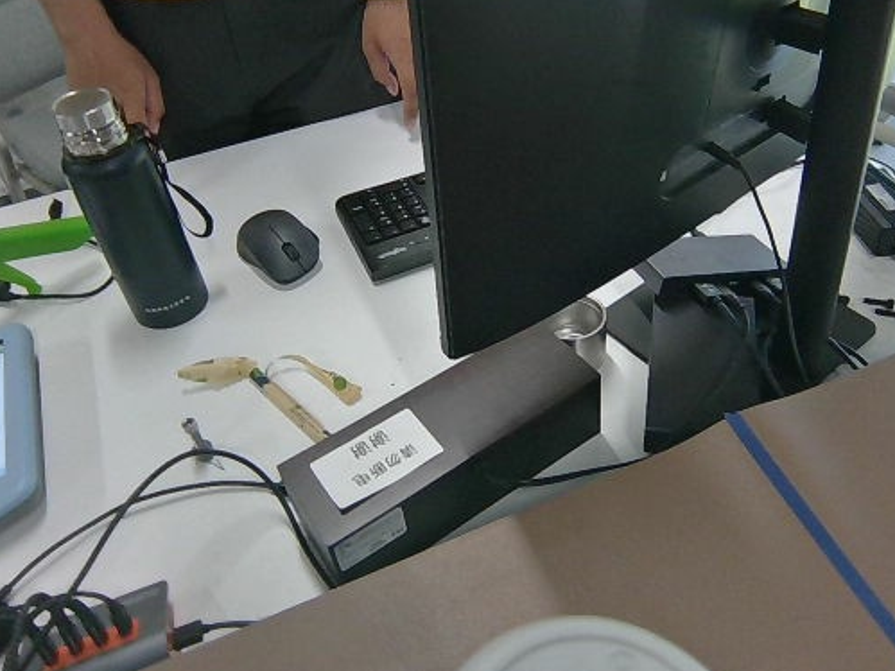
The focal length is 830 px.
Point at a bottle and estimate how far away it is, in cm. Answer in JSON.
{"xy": [110, 164], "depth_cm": 67.6}
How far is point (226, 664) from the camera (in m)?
0.43
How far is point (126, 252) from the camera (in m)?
0.72
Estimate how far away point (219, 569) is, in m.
0.59
